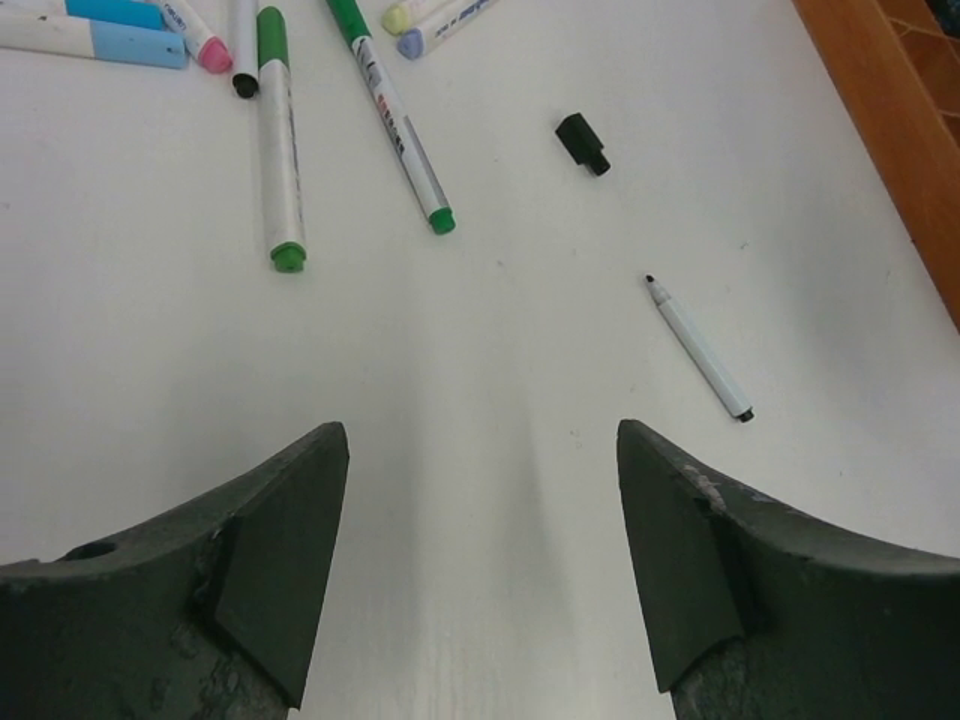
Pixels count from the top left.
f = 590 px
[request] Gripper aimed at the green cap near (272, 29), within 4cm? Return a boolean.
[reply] False
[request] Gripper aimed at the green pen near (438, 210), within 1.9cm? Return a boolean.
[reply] False
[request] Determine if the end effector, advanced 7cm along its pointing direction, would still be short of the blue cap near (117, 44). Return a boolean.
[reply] True
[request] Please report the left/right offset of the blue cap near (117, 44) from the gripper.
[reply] It comes to 13.4cm left.
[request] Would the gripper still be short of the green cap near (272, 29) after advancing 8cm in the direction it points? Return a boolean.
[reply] True
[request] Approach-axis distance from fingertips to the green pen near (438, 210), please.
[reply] 12.5cm from the fingertips.
